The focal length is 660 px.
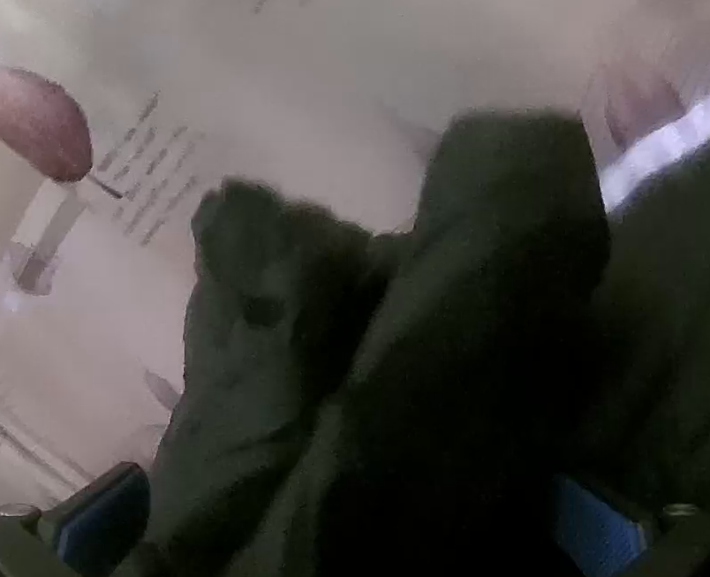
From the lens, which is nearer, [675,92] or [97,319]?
[675,92]

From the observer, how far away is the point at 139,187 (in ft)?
1.69

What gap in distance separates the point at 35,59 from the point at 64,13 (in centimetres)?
4.4

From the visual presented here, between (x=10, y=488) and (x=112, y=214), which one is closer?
(x=112, y=214)

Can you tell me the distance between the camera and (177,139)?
49.8cm

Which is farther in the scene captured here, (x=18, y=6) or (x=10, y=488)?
(x=10, y=488)

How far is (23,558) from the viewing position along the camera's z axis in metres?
0.07

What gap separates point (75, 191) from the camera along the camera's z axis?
51.2cm

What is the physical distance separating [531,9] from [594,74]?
59 millimetres

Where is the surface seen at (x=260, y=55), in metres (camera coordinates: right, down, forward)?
(-0.067, -0.166, 0.445)

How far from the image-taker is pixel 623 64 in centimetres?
37.8

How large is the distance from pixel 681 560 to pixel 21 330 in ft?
2.71

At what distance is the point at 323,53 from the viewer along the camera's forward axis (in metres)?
0.43

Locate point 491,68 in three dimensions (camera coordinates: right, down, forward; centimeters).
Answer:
(8.7, -14.2, 40.2)

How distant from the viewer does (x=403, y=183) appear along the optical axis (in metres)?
0.49

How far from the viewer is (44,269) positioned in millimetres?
706

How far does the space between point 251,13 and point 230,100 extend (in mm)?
76

